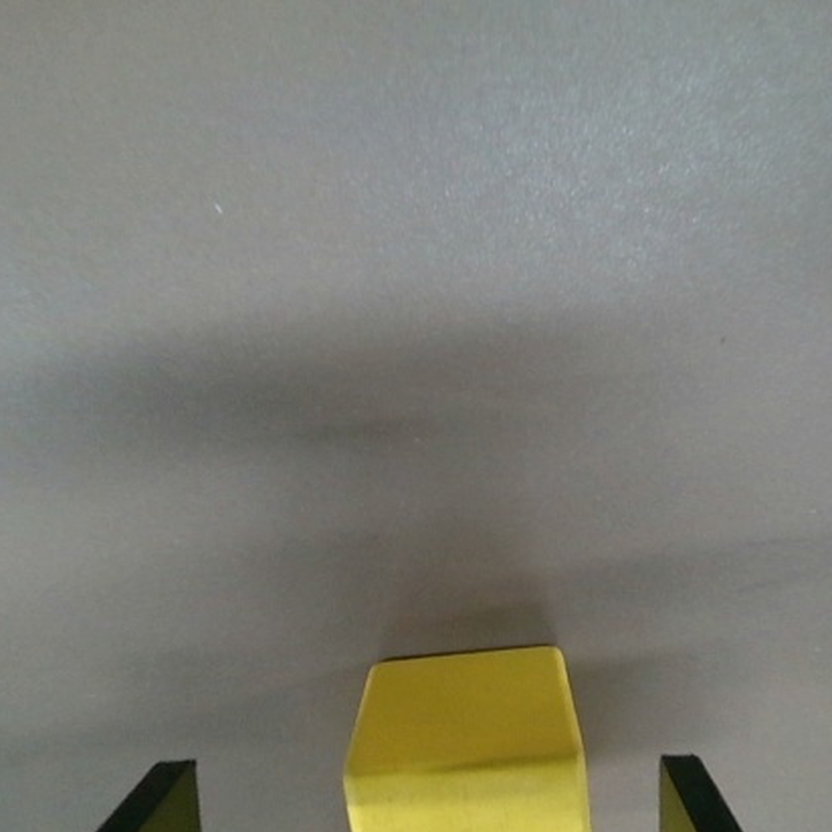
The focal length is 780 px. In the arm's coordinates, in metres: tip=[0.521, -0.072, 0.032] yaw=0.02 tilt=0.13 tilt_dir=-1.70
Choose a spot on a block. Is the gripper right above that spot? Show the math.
Block: at (473, 830)
Where the gripper would land: (430, 772)
Gap right in the picture ≈ 0.009 m
Gap up in the picture ≈ -0.011 m
Picture right, in the arm's axes = (cos(yaw), sin(yaw)) = (cos(0.02), sin(0.02)) = (1.000, 0.020)
Picture up, in the arm's axes = (-sin(yaw), cos(yaw)) = (-0.020, 1.000)
Move = gap right × picture right + gap up × picture up = 0.009 × (1.000, 0.020) + (-0.011) × (-0.020, 1.000) = (0.009, -0.011) m
Target = tip + move = (0.521, -0.072) + (0.009, -0.011) = (0.530, -0.083) m
Length of the move = √(0.009² + (-0.011)²) = 0.014 m
Lined up (within 0.02 m)? 0.014 < 0.02, so yes
